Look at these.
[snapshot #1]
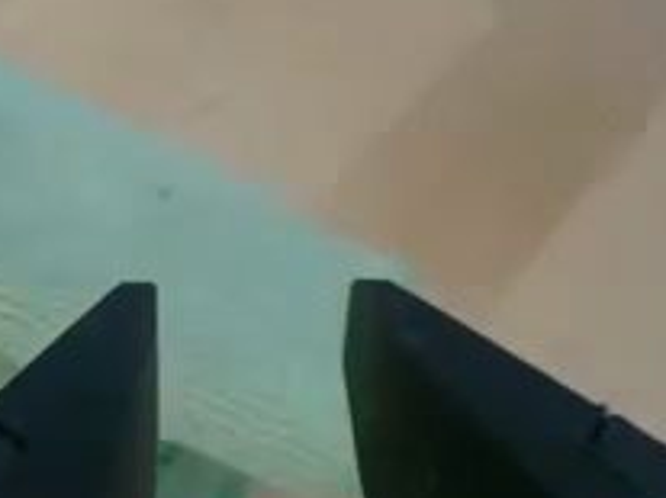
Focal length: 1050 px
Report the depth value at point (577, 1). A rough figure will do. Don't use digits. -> Twelve inches.
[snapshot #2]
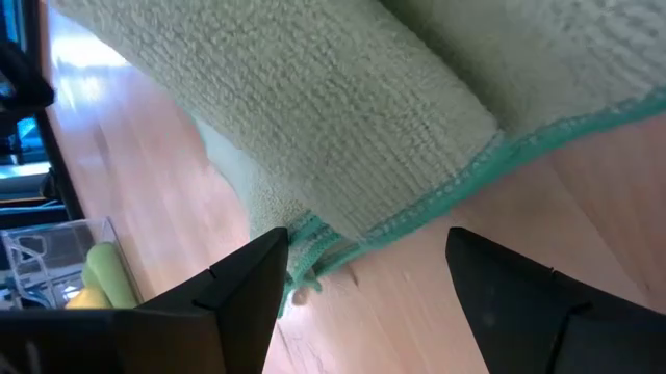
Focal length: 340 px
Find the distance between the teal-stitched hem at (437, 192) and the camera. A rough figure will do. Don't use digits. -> Four inches.
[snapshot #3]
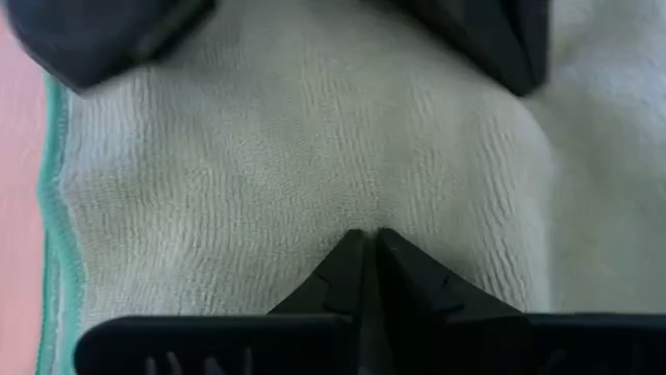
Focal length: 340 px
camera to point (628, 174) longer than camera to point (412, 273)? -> Yep.
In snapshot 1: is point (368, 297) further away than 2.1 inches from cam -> Yep.
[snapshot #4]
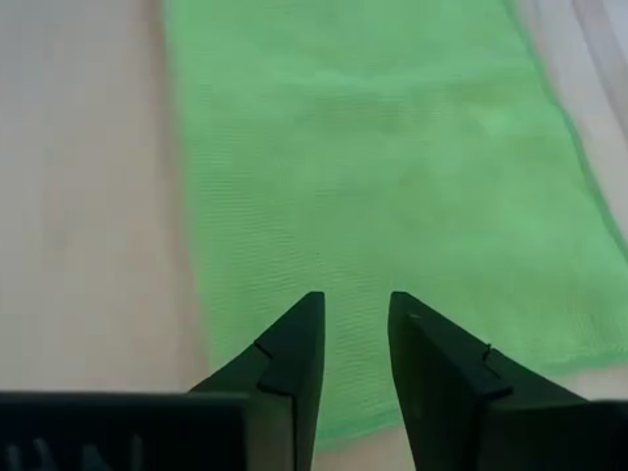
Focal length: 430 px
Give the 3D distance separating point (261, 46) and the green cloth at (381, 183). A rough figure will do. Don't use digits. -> Four inches.
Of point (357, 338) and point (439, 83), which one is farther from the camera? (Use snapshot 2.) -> Point (357, 338).
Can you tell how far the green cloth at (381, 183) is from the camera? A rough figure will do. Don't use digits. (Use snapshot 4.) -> Eight inches.
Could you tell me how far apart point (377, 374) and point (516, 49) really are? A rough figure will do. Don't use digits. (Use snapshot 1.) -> Nine inches.
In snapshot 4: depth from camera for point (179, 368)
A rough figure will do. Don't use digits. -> Six inches.
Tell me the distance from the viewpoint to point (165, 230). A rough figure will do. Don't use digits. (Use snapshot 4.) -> Seven inches.
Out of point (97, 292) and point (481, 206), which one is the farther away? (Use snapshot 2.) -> Point (97, 292).
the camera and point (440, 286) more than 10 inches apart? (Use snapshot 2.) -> Nope.
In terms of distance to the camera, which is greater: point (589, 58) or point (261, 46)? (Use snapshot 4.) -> Point (589, 58).
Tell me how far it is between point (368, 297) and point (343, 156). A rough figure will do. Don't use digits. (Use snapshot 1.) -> Seven inches.
